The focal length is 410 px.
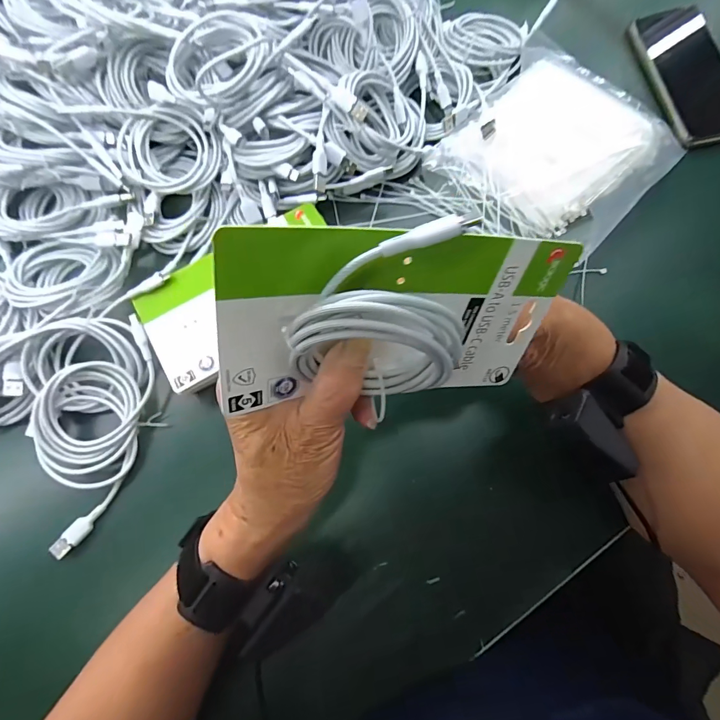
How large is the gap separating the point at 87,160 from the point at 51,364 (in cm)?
18.1

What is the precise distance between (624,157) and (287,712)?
52.2 centimetres

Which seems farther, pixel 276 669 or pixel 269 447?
pixel 276 669

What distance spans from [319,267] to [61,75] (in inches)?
13.44

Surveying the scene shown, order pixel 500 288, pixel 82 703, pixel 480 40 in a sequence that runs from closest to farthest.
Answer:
pixel 500 288 → pixel 82 703 → pixel 480 40

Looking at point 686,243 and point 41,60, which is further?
point 686,243

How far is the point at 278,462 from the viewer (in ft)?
0.70

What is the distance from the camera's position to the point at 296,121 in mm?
352

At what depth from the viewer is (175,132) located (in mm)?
379

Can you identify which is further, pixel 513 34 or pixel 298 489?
pixel 513 34

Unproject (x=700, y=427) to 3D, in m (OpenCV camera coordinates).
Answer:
(0.229, 0.045, 0.273)

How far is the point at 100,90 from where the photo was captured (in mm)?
350

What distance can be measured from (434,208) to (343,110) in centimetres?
11.7

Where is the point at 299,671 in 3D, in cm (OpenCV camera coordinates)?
(-4.6, 23.7, 31.0)

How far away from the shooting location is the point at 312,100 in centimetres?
35.5

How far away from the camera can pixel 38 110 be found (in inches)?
13.45

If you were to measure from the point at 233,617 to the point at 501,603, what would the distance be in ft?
0.65

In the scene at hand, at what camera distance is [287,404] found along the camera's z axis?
215mm

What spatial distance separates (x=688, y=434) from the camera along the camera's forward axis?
0.899ft

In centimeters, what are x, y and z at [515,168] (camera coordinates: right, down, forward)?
(14.4, -17.8, 37.7)

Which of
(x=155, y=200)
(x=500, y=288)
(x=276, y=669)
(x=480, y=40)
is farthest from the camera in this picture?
(x=480, y=40)

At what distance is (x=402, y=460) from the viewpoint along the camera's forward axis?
0.37m

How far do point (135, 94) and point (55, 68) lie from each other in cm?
5.7
